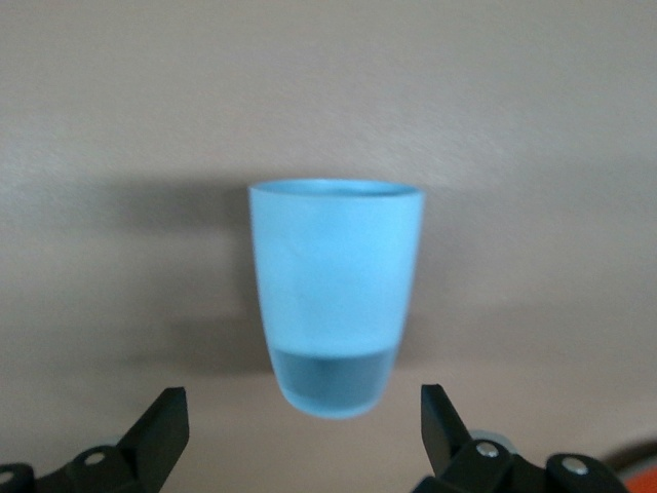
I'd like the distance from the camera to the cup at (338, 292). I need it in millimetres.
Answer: Close to 157 millimetres.
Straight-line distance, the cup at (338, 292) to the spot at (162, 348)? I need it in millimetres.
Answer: They're about 132 millimetres apart.
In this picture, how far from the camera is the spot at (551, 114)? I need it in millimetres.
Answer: 213 millimetres.
